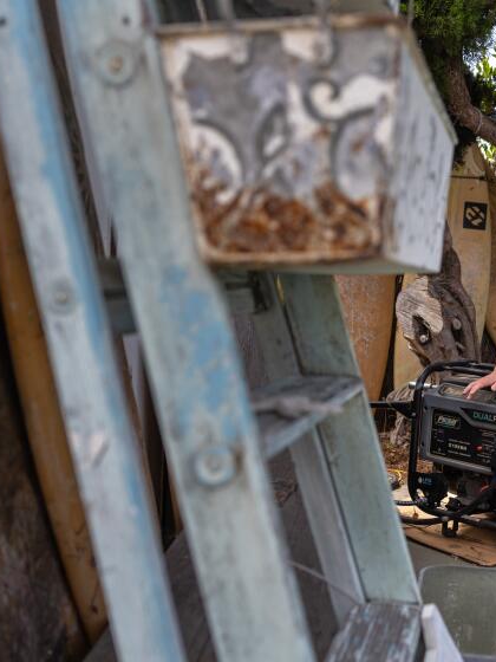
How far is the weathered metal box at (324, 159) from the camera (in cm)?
74.3
